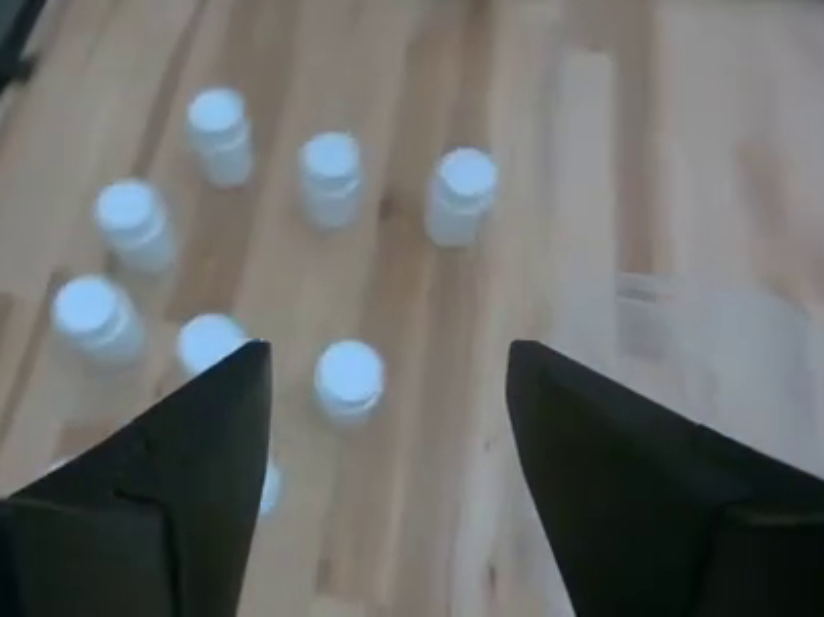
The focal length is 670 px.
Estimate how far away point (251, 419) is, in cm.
8.7
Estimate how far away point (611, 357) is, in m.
0.450
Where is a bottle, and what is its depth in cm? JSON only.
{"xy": [218, 124], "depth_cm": 44.6}
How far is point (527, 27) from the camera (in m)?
0.577
